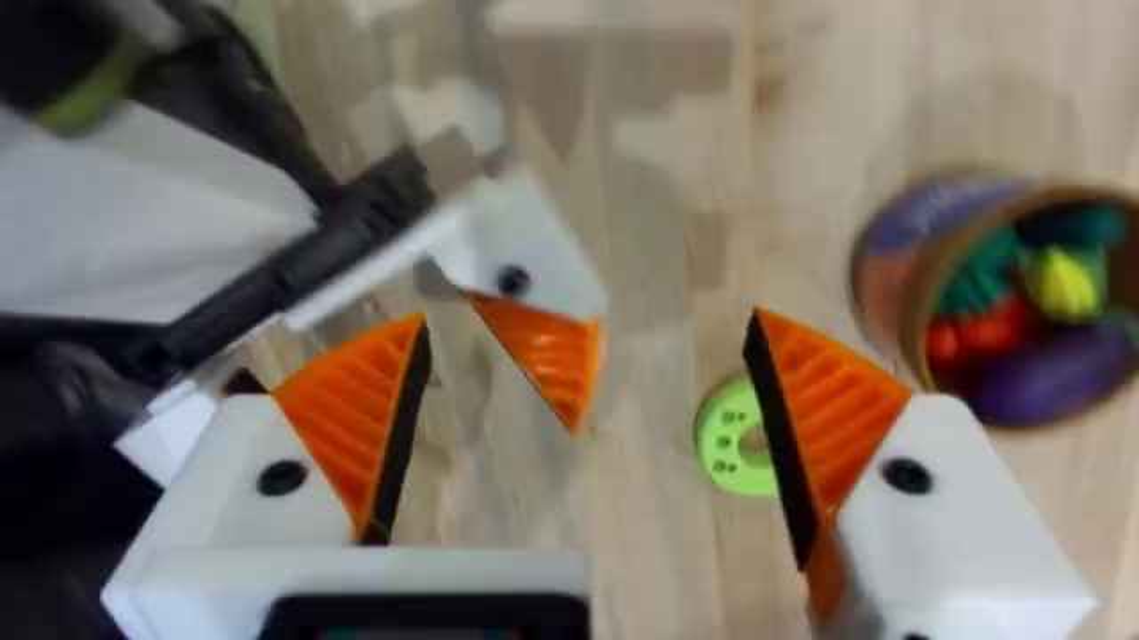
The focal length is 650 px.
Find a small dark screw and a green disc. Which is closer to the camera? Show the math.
Small dark screw: at (908, 477), depth ≈ 12.2 cm
Green disc: at (734, 452), depth ≈ 43.2 cm
Depths: 12.2 < 43.2
Closer to the camera: small dark screw
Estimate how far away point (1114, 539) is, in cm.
50.9
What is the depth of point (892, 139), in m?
0.39
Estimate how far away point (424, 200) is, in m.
0.21
